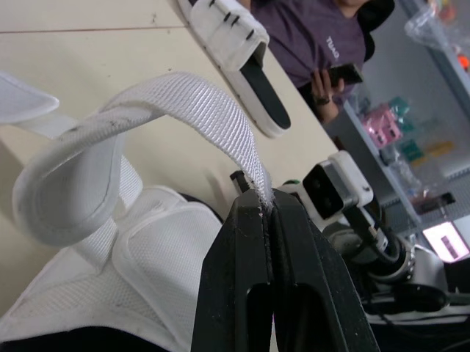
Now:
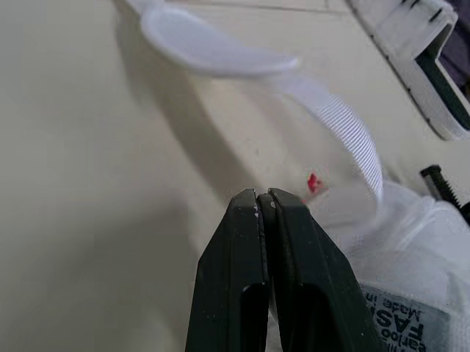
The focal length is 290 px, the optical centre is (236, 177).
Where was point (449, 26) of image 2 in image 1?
[263, 43]
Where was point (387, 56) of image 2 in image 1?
[219, 66]
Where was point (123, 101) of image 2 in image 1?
out of view
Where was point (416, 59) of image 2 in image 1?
[240, 70]
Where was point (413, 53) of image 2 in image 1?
[238, 65]
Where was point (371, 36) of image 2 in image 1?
[204, 47]
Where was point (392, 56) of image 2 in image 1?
[222, 66]
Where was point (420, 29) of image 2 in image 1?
[240, 45]
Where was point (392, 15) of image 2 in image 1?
[218, 31]
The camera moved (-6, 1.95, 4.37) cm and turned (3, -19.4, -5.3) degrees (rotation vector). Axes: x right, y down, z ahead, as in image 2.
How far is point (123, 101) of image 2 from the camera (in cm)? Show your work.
Match in image 1: out of view, so can't triangulate
Estimated depth ≈ 13.0 cm
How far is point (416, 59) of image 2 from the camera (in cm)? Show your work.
Match in image 1: (240, 70)
Lens distortion: small
Corrected for the turn = (240, 70) rotated by (-3, 19.4, 5.3) degrees = (352, 86)
Shift in x = 352 − 416 = -64 px
Pixels from centre = 352 − 236 = 116 px
Depth = (focal length × move right − pixels from centre × move ahead) ÷ shift = (290 × (-6) − 116 × 4.37) ÷ (-64) = (-1740 − 506.92) ÷ (-64) = -2246.92 ÷ (-64) = 35.1 cm
